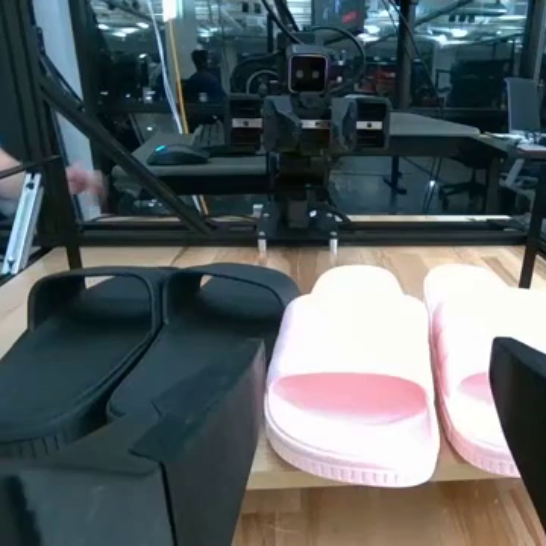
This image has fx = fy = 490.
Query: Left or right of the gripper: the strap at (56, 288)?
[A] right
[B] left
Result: B
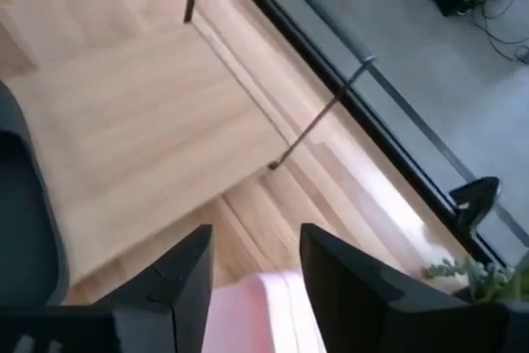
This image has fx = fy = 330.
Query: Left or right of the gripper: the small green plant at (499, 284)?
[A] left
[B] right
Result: B
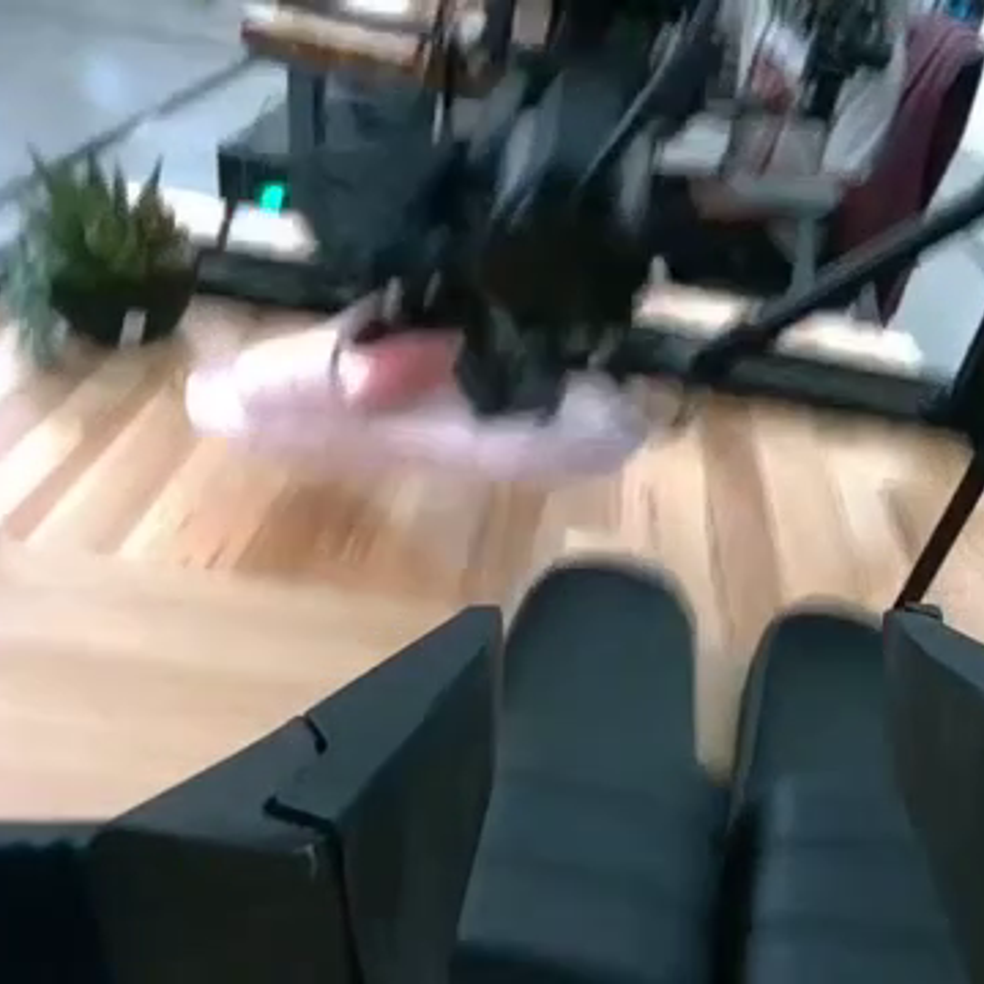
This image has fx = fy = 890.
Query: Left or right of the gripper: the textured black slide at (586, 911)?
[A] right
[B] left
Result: B
